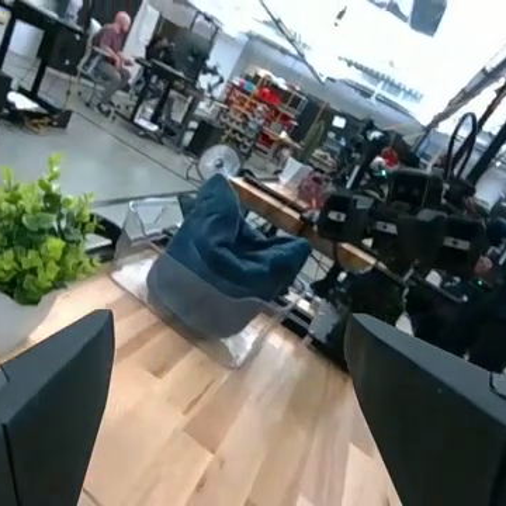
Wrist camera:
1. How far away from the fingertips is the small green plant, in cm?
~30.5 cm
